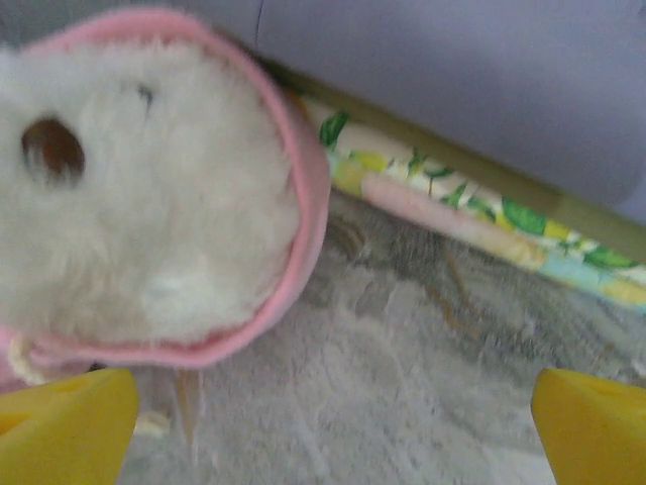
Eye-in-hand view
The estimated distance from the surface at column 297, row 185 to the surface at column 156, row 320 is 54 mm.
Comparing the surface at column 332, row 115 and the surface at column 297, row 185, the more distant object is the surface at column 332, row 115.
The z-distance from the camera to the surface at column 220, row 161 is 104 mm.
